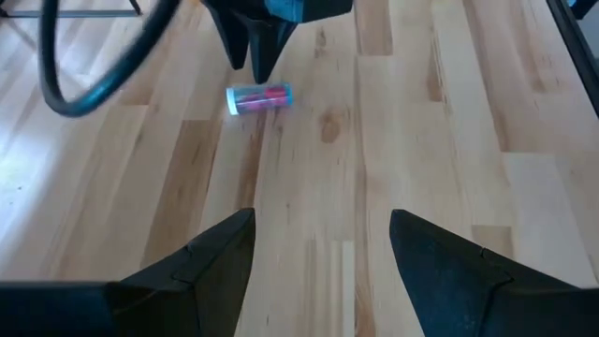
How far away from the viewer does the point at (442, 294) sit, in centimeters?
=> The depth is 7.6 cm.
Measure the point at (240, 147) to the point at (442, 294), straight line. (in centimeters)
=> The distance is about 24.9 cm.
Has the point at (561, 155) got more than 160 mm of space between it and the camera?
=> Yes
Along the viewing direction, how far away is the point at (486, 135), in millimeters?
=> That's 286 mm.
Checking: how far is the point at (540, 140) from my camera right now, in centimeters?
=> Roughly 28.0 cm.
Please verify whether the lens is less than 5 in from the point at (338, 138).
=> No
